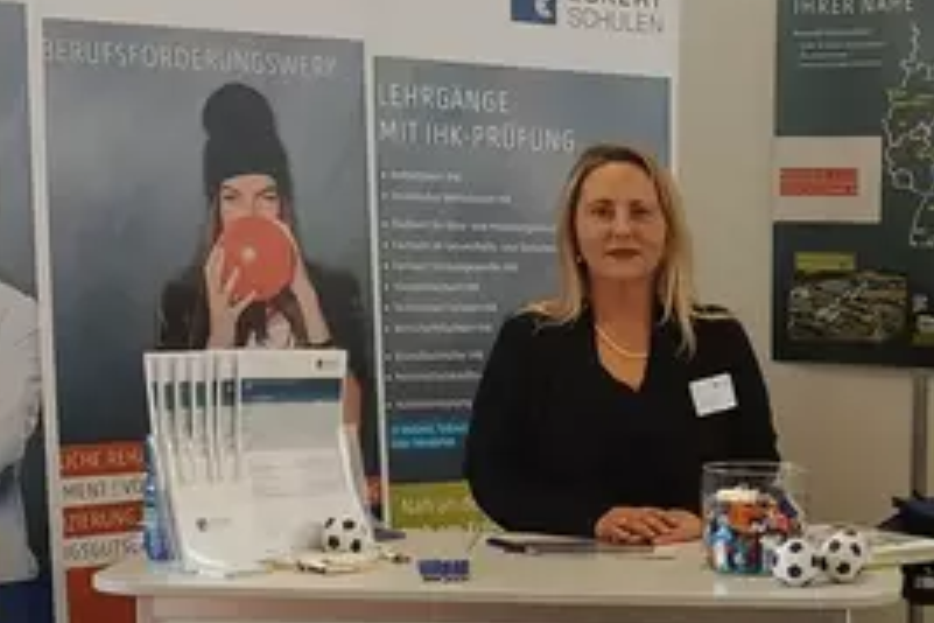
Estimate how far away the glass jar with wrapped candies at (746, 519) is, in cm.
255.3
